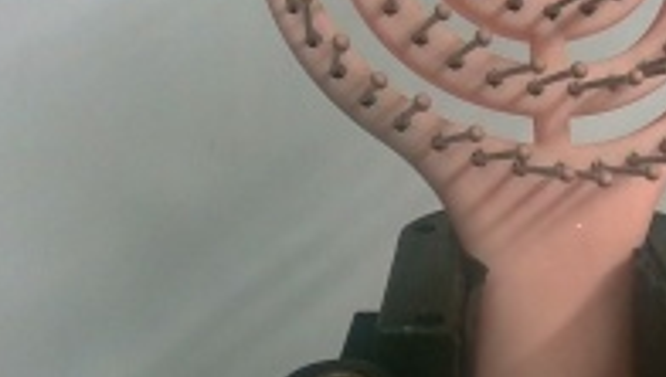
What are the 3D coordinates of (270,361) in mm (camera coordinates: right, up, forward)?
(-17, -50, 217)

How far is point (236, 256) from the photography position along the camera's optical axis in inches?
9.13

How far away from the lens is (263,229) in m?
0.23

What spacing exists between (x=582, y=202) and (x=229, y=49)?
20.2 centimetres

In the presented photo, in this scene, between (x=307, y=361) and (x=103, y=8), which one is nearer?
(x=307, y=361)

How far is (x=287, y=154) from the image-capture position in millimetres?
246

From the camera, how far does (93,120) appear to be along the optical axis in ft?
0.84

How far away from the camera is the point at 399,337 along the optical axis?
2.68 inches

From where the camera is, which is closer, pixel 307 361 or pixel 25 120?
pixel 307 361

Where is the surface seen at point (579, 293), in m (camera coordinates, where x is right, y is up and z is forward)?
(0.027, -0.012, 0.078)

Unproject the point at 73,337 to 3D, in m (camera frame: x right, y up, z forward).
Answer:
(-0.072, -0.043, 0.224)

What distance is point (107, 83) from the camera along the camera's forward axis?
26.1 cm

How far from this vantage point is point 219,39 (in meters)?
0.27

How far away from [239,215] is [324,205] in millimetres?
26

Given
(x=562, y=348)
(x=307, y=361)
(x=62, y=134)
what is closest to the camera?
(x=562, y=348)

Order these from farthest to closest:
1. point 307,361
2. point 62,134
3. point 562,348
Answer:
point 62,134, point 307,361, point 562,348

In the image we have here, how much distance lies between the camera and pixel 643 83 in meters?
0.08

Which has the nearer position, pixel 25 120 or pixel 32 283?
pixel 32 283

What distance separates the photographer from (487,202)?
8.0 centimetres

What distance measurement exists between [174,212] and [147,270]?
0.78 inches

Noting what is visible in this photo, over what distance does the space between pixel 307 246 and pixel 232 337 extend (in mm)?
35

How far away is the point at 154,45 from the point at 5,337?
10.4cm
